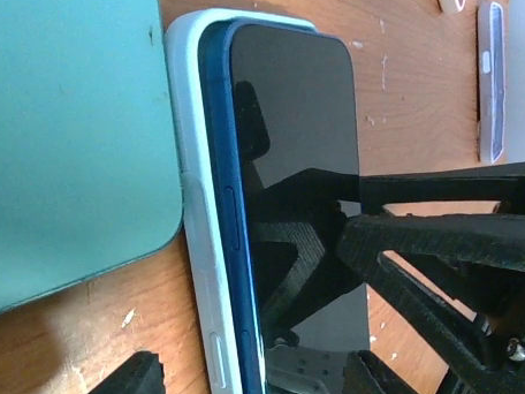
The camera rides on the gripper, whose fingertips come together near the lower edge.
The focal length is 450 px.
### Along the gripper's pointing direction, would the blue-edged phone @ [278, 81] lie beyond a 3 centimeters advance? Return JSON.
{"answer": true}

### how far away is the white phone case @ [188, 28] from the camera in this shot
Measure in centimetres. Return JSON.
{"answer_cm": 10.9}

### Does the white phone case @ [188, 28] lie left or right of the jaws? Return JSON.
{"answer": "left"}

### What's the sideways correction so the jaws line up with the blue-edged phone @ [278, 81] in centimetres? Return JSON. Count right as positive.
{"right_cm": 0.7}

### For pointing straight at the blue-edged phone @ [278, 81], is the needed shift up or down in the camera frame? Return JSON.
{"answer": "up"}

